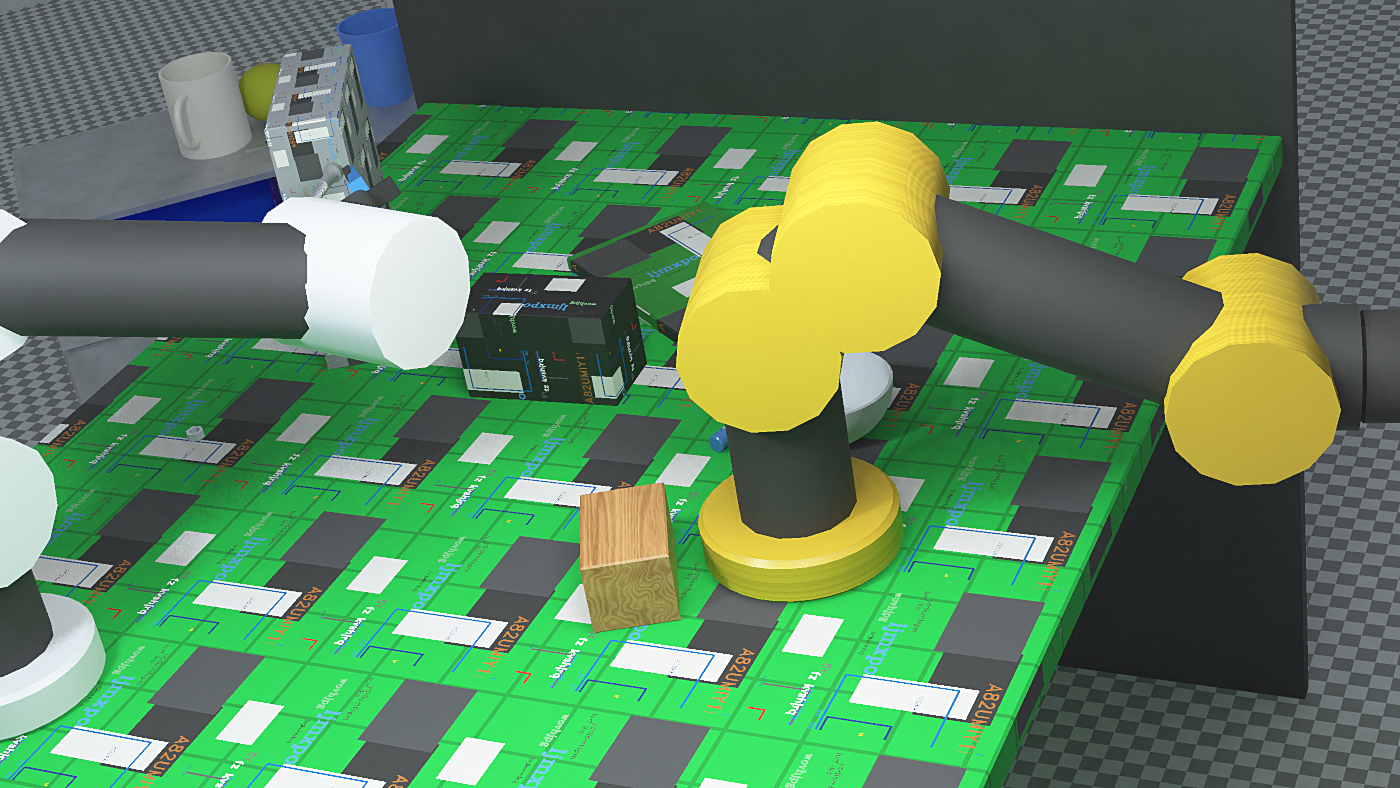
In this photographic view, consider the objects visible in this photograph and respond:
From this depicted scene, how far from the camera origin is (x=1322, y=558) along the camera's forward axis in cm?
257.9

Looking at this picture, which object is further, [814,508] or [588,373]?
[588,373]

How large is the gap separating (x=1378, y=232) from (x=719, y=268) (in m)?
1.940

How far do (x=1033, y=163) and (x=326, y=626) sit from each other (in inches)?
32.29

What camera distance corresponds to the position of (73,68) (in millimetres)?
4538

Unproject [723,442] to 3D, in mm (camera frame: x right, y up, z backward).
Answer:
(18, -37, -1736)

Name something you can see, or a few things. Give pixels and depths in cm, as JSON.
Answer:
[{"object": "box", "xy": [551, 338], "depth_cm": 181.2}, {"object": "bolt", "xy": [327, 179], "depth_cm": 180.3}]

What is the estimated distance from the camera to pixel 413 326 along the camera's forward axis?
4.944 ft

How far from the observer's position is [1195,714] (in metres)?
2.384

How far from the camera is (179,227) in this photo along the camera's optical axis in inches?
59.14

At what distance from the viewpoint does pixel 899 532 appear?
5.222 feet

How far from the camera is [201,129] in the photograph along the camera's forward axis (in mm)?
2864

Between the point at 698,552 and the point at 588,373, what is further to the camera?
the point at 588,373

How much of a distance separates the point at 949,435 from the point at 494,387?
1.253ft

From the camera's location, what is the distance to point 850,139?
1.489 m

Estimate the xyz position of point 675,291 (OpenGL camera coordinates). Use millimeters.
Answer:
(-21, 87, -1952)

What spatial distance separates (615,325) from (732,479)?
8.76 inches

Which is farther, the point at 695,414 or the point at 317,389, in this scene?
the point at 317,389
